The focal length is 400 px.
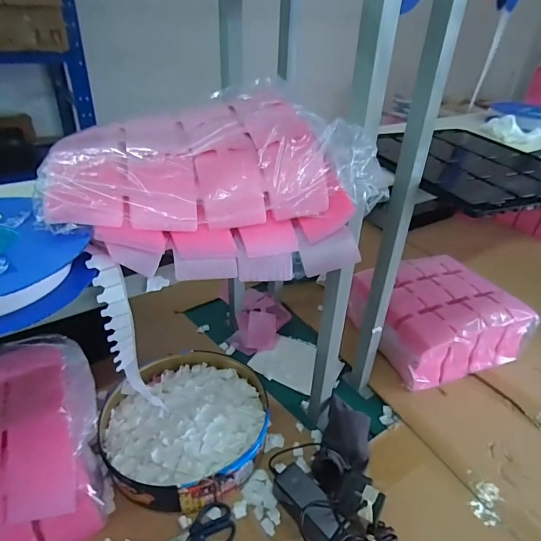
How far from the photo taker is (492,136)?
92.8cm

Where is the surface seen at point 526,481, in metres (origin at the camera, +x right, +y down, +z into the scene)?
(0.460, 0.379, 0.728)

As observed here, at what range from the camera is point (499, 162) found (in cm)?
75.4

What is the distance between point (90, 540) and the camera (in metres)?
0.610

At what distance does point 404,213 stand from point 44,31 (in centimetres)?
165.2

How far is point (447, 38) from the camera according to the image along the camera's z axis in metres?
0.528

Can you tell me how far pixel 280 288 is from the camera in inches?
42.64

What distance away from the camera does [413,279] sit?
100.2cm

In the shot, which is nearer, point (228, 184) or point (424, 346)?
point (228, 184)

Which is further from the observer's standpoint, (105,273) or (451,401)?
(451,401)

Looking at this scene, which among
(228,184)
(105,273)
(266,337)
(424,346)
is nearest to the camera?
(105,273)

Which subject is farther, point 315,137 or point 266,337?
point 266,337

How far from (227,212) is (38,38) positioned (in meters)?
1.626

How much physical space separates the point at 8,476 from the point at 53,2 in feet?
5.677

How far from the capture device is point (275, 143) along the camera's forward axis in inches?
20.24

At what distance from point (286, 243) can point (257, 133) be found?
0.157m

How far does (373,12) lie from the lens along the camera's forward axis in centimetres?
43.4

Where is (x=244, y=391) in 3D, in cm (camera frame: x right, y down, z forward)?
(-5.3, 24.6, 82.0)

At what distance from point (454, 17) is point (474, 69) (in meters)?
1.181

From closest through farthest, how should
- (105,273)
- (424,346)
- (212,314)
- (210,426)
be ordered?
(105,273) → (210,426) → (424,346) → (212,314)

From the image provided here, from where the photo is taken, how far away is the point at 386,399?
0.863m

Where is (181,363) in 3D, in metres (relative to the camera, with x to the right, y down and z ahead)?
(-0.188, 0.196, 0.856)

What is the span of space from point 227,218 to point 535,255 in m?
1.464
